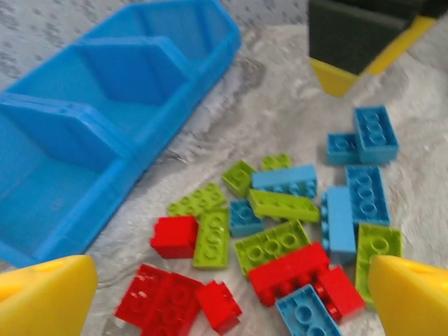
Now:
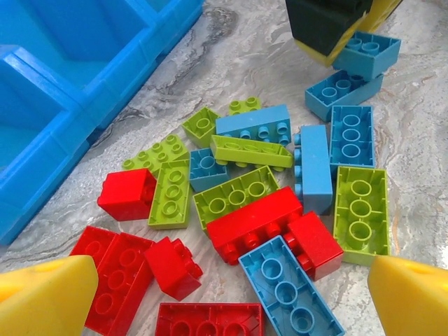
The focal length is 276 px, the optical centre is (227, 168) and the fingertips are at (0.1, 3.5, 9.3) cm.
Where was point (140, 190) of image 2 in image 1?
[187, 236]
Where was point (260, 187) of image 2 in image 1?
[291, 239]
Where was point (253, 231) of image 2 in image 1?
[287, 279]
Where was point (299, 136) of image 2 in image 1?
[325, 195]
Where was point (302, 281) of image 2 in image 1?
[330, 326]
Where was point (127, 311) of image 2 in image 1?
out of view
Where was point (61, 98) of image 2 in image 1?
[118, 147]
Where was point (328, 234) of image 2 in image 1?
[352, 286]
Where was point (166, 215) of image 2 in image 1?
[208, 257]
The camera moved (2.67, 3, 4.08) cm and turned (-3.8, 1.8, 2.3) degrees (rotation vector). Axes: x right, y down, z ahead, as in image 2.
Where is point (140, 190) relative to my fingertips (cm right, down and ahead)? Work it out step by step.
Match in image 1: (187, 236)
Lens distortion: small
With the camera's turn undone = (187, 236) rotated by (3.8, -1.8, -2.3) degrees = (181, 219)
Disparity in x = 181 − 140 = 41 px
Pixels from centre = 181 − 227 = -46 px
Depth = (focal length × move right − pixels from centre × move ahead) ÷ disparity = (276 × 2.67 − (-46) × 4.08) ÷ 41 = (736.92 − (-187.68)) ÷ 41 = 924.6 ÷ 41 = 22.6 cm
Right of the camera = (x − centre x) × depth ÷ focal length = (140 − 227) × 22.6 ÷ 276 = -7.1 cm
Down from the camera = (y − centre y) × depth ÷ focal length = (190 − 168) × 22.6 ÷ 276 = 1.8 cm
From the fingertips = (right, down, depth) − fingertips = (-7.1, 1.8, 22.6) − (0.1, 3.5, 9.3) = (-7.2, -1.7, 13.3) cm
Between the fingers? no
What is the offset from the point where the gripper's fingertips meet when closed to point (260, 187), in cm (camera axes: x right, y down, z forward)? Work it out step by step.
Match in image 1: (291, 239)
Lens distortion: small
With the camera's turn undone = (291, 239) rotated by (3.8, -1.8, -2.3) degrees = (283, 217)
Disparity in y = 217 − 187 = 30 px
Pixels from centre = 217 − 168 = 49 px
Depth = (focal length × move down − pixels from centre × move ahead) ÷ disparity = (276 × 3 − 49 × 4.08) ÷ 30 = (828 − 199.92) ÷ 30 = 628.08 ÷ 30 = 20.9 cm
Right of the camera = (x − centre x) × depth ÷ focal length = (260 − 227) × 20.9 ÷ 276 = 2.5 cm
Down from the camera = (y − centre y) × depth ÷ focal length = (187 − 168) × 20.9 ÷ 276 = 1.4 cm
From the fingertips = (right, down, depth) − fingertips = (2.5, 1.4, 20.9) − (0.1, 3.5, 9.3) = (2.4, -2.1, 11.6) cm
Between the fingers? no
